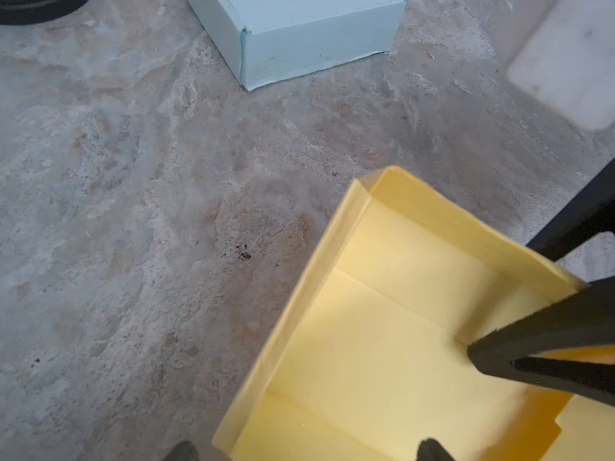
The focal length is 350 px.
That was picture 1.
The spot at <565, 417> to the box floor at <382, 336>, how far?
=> 83 millimeters
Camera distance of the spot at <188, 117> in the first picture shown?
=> 255 millimeters
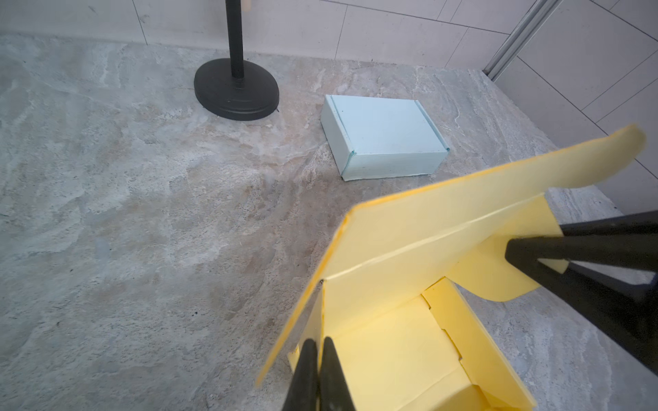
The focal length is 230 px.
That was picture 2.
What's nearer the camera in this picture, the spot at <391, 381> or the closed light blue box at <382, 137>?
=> the spot at <391, 381>
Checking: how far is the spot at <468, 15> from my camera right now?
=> 505 millimeters
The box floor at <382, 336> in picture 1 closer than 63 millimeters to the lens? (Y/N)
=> N
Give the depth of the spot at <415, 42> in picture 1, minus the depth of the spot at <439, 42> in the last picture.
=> -176 millimeters
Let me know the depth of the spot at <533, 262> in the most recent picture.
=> 140 millimeters
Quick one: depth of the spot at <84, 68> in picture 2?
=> 294 millimeters
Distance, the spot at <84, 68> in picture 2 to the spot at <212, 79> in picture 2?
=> 157 millimeters
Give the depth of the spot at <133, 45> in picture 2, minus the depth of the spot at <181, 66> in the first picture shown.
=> 59 millimeters
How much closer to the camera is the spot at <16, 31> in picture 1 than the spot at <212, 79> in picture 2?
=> 51 millimeters
